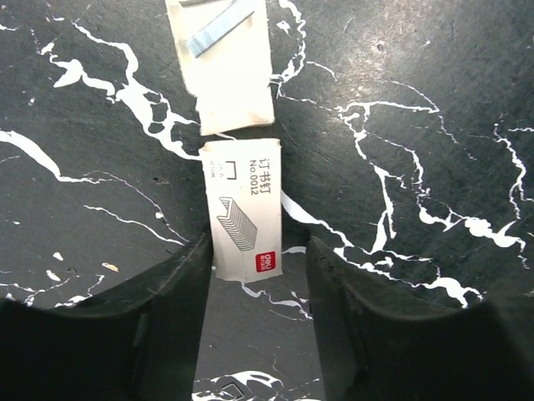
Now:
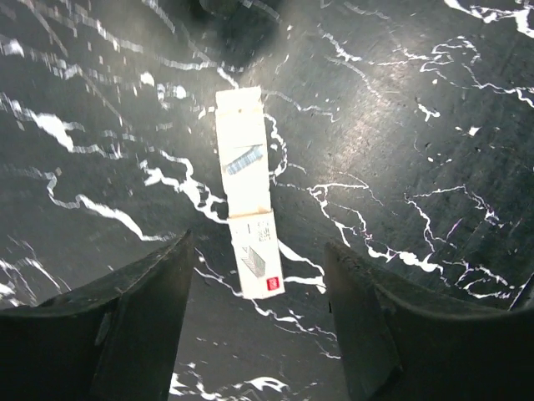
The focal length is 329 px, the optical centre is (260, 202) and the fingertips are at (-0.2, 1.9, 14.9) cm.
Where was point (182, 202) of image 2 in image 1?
[122, 121]
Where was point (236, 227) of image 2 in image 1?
[213, 167]
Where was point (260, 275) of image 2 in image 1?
[247, 247]
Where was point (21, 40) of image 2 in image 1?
out of view
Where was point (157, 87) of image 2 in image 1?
out of view
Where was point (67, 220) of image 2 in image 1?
out of view
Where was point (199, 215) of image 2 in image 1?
[153, 144]
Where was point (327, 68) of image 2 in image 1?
out of view
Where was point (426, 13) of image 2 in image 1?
out of view
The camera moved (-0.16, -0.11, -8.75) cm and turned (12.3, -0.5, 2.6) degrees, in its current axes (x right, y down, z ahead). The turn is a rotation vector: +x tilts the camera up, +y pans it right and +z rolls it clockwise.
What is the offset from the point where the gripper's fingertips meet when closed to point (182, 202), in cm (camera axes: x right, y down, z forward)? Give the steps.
In image 1: (122, 121)
Lens distortion: small
Without the rotation = (122, 121) rotated by (-12.3, 0.5, -2.6) degrees = (127, 199)
Disparity in x = 127 − 182 = -55 px
Pixels from centre = 127 − 260 = -133 px
Depth = (focal length × move right − pixels from centre × move ahead) / disparity = (329 × (-0.16) − (-133) × (-8.75)) / (-55) = (-52.64 − 1163.75) / (-55) = -1216.39 / (-55) = 22.1 cm
Right of the camera = (x − centre x) × depth / focal length = (182 − 260) × 22.1 / 329 = -5.2 cm
Down from the camera = (y − centre y) × depth / focal length = (202 − 202) × 22.1 / 329 = 0.0 cm
Offset = (right, down, depth) − fingertips = (-5.2, 0.0, 22.1) − (-0.2, 1.9, 14.9) = (-5.0, -1.9, 7.2) cm
Would closing now pinch that exact spot? no
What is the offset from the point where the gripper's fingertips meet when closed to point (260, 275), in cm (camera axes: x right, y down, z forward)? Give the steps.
In image 1: (247, 247)
Lens distortion: small
Without the rotation = (247, 247) rotated by (-12.3, 0.5, -2.6) degrees = (253, 323)
Disparity in y = 323 − 275 = 48 px
Pixels from centre = 323 − 202 = 121 px
Depth = (focal length × move down − pixels from centre × move ahead) / disparity = (329 × (-0.11) − 121 × (-8.75)) / 48 = (-36.19 − (-1058.75)) / 48 = 1022.56 / 48 = 21.3 cm
Right of the camera = (x − centre x) × depth / focal length = (260 − 260) × 21.3 / 329 = 0.0 cm
Down from the camera = (y − centre y) × depth / focal length = (275 − 202) × 21.3 / 329 = 4.7 cm
Offset = (right, down, depth) − fingertips = (0.0, 4.7, 21.3) − (-0.2, 1.9, 14.9) = (0.2, 2.8, 6.4) cm
Would closing now pinch that exact spot? no
